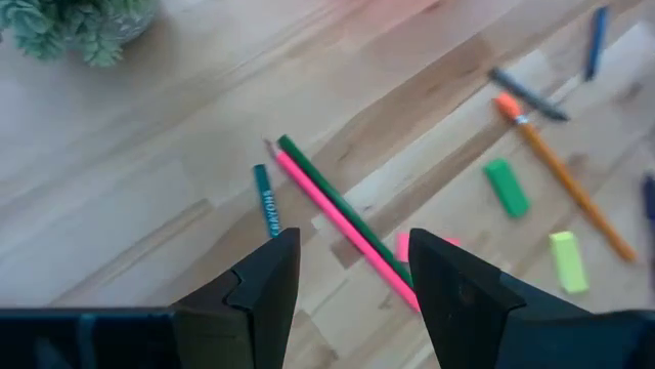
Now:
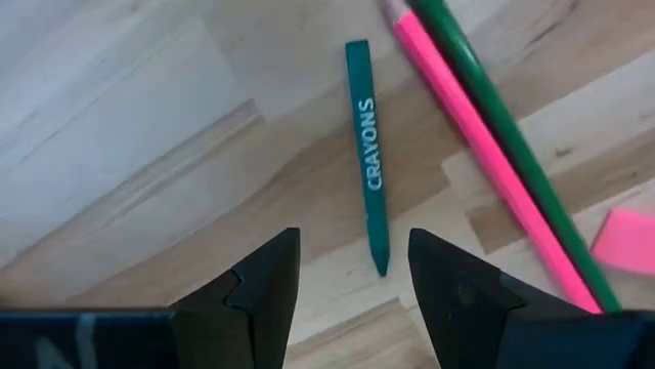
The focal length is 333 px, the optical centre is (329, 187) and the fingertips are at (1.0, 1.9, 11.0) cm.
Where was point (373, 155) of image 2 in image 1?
[273, 217]
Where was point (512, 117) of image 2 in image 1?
[339, 193]
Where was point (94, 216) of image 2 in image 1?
[92, 283]
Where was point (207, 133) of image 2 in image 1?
[178, 218]
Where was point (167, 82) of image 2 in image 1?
[155, 192]
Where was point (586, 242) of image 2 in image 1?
[393, 254]
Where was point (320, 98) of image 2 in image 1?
[242, 194]
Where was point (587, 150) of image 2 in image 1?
[378, 206]
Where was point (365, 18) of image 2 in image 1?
[262, 155]
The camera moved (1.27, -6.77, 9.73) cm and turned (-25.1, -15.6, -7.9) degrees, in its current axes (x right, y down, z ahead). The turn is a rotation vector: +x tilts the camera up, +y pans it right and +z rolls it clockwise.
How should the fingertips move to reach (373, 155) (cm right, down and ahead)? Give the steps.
Same point in image 1: (273, 217)
Lens distortion: small
Without the rotation = (273, 217) rotated by (25.1, 15.6, 7.9) degrees = (372, 64)
Shift in y = 64 - 155 = -91 px
Pixels from centre = 64 - 187 = -123 px
Depth = (focal length * move down - pixels from centre * move ahead) / shift = (333 * (-6.77) - (-123) * 9.73) / (-91) = (-2254.41 - (-1196.79)) / (-91) = -1057.62 / (-91) = 11.6 cm
Right of the camera = (x - centre x) * depth / focal length = (373 - 329) * 11.6 / 333 = 1.5 cm
Down from the camera = (y - centre y) * depth / focal length = (155 - 187) * 11.6 / 333 = -1.1 cm
Offset = (right, down, depth) - fingertips = (1.5, -1.1, 11.6) - (1.0, 1.9, 11.0) = (0.5, -3.0, 0.6) cm
If I closed now, would that point be between the fingertips? no
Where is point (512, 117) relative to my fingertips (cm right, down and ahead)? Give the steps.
Same point in image 1: (339, 193)
Lens distortion: small
Without the rotation = (339, 193) rotated by (25.1, 15.6, 7.9) degrees = (450, 43)
Shift in y = 43 - 117 = -74 px
Pixels from centre = 43 - 187 = -144 px
Depth = (focal length * move down - pixels from centre * move ahead) / shift = (333 * (-6.77) - (-144) * 9.73) / (-74) = (-2254.41 - (-1401.12)) / (-74) = -853.29 / (-74) = 11.5 cm
Right of the camera = (x - centre x) * depth / focal length = (512 - 329) * 11.5 / 333 = 6.3 cm
Down from the camera = (y - centre y) * depth / focal length = (117 - 187) * 11.5 / 333 = -2.4 cm
Offset = (right, down, depth) - fingertips = (6.3, -2.4, 11.5) - (1.0, 1.9, 11.0) = (5.3, -4.3, 0.5) cm
If I closed now, would that point be between the fingertips? no
